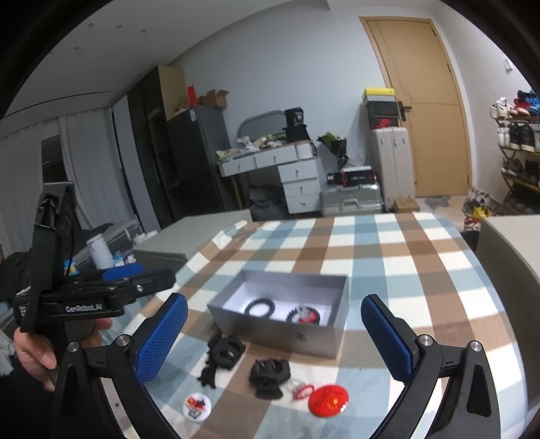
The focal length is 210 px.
What's the depth of the spot at pixel (401, 162) in this frame? Round it.
Answer:
around 136 cm
What's the camera's distance to the red round badge at (328, 398)? Round it.
Answer:
around 16 cm
Of the white round badge at (196, 404) and the spot at pixel (265, 342), which lies nearer to the camera?
Answer:
the white round badge at (196, 404)
How far is the spot at pixel (254, 157) from where the picture was taken? Round it.
Answer:
around 180 cm
